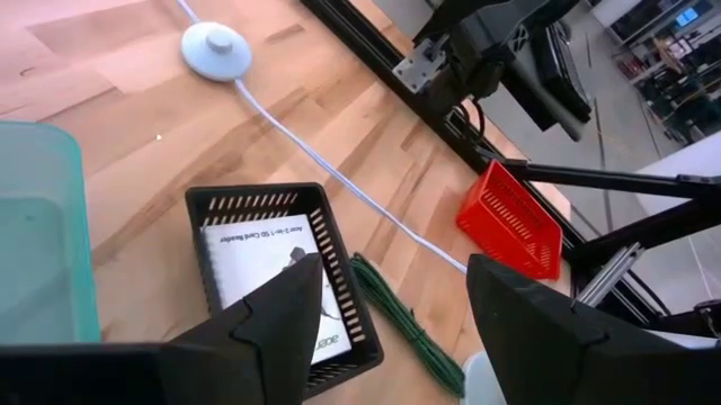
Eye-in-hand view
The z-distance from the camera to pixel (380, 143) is 48.3 cm.
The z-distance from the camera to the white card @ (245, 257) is 26.7 cm.
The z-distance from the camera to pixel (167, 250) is 27.4 cm.
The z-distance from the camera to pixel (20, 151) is 21.3 cm.
